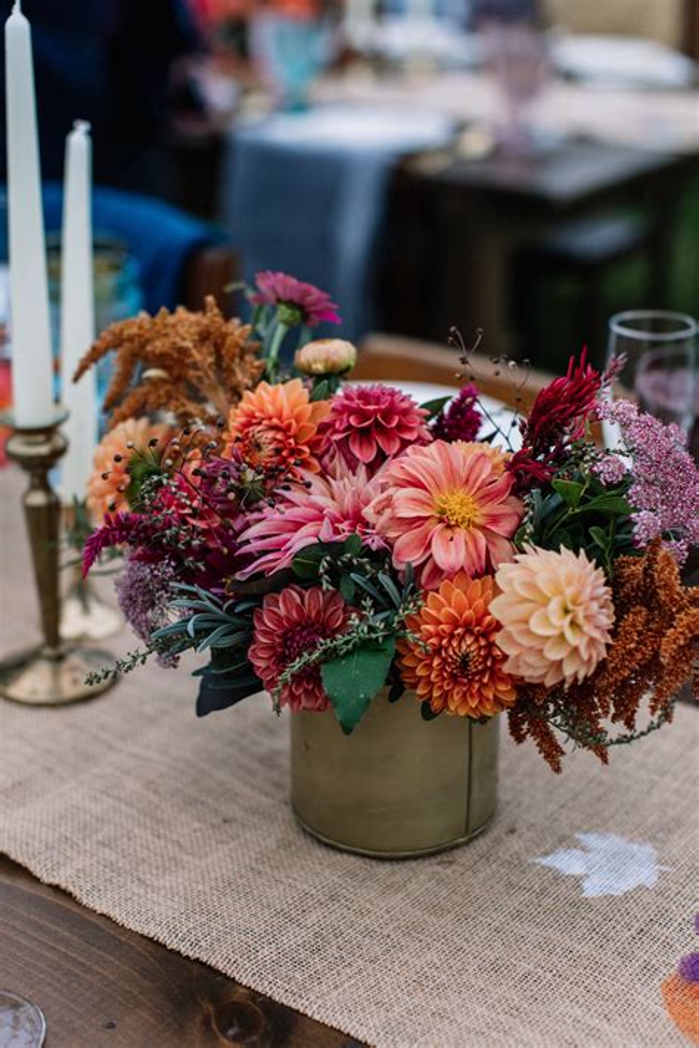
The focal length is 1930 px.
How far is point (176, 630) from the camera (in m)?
1.106
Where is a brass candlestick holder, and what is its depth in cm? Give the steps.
Pixel: (84, 602)
Edge pixels: (64, 506), (93, 638)
Span in pixels = √((93 - 64)² + (638 - 506)²) = 135 px
Real span ≈ 10.4 cm
Depth = focal length · real span / span in pixels = 1930 · 10.4 / 135 = 148.7 cm
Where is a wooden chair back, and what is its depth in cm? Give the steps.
Pixel: (441, 369)
Edge pixels: (359, 351), (541, 388)
Span in pixels = √((541 - 359)² + (388 - 351)²) = 186 px
Real span ≈ 18.6 cm
Depth = focal length · real span / span in pixels = 1930 · 18.6 / 186 = 193.0 cm
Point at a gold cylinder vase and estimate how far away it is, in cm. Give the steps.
Pixel: (394, 778)
Edge pixels: (292, 778), (496, 780)
Span in pixels = √((496 - 292)² + (780 - 778)²) = 204 px
Real span ≈ 12.3 cm
Depth = focal length · real span / span in pixels = 1930 · 12.3 / 204 = 116.4 cm
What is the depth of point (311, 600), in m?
1.084
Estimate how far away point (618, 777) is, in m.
1.278
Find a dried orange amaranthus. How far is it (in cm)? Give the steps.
Pixel: (176, 364)
Edge pixels: (75, 373), (257, 357)
Span in pixels = √((257 - 75)² + (373 - 357)²) = 183 px
Real span ≈ 11.7 cm
Depth = focal length · real span / span in pixels = 1930 · 11.7 / 183 = 123.4 cm
